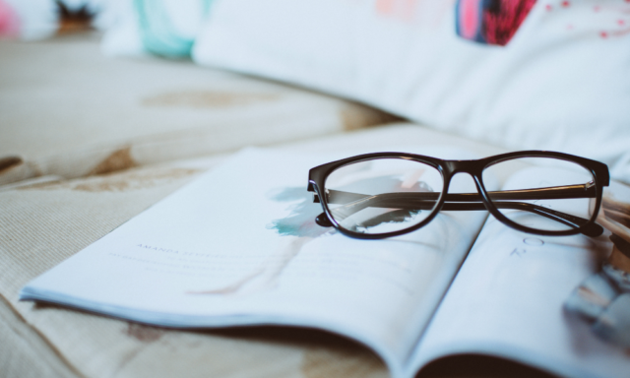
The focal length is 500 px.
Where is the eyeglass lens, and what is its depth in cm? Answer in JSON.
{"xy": [382, 195], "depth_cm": 23.3}
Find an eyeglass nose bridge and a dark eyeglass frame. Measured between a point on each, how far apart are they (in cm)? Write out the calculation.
Eyeglass nose bridge: pixel (469, 171), depth ≈ 22.9 cm
Dark eyeglass frame: pixel (481, 192), depth ≈ 22.2 cm
Gap across the image ≈ 1.0 cm
Depth gap = 22.9 − 22.2 = 0.7 cm
Distance = √(gap across the image² + depth gap²) = √(1.0² + 0.7²) = 1.2 cm
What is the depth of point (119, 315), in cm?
17.7
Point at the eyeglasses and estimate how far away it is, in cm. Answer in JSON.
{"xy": [434, 189], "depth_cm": 23.8}
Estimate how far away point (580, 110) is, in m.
0.29
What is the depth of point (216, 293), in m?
0.18
